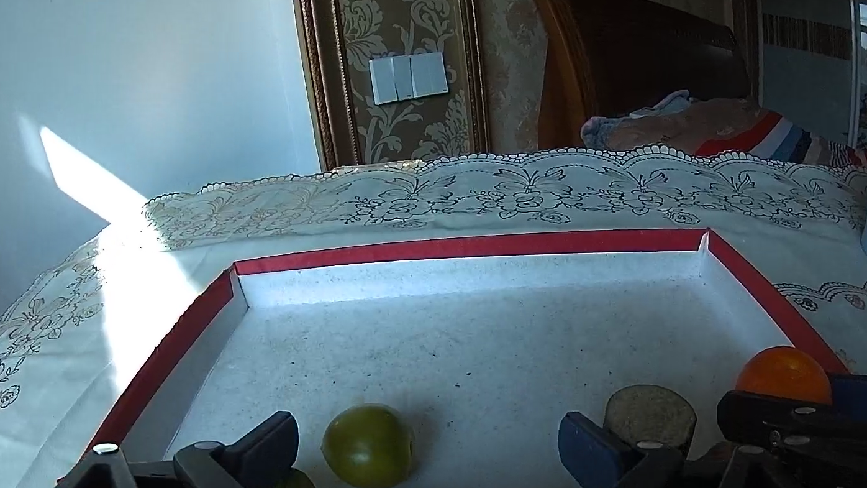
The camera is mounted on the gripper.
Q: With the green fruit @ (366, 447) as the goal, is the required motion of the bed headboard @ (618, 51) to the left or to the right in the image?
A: left
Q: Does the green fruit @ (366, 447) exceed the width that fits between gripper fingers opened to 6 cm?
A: nope
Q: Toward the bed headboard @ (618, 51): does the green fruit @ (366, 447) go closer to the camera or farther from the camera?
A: farther
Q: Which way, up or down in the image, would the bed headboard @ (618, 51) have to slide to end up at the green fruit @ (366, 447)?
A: down
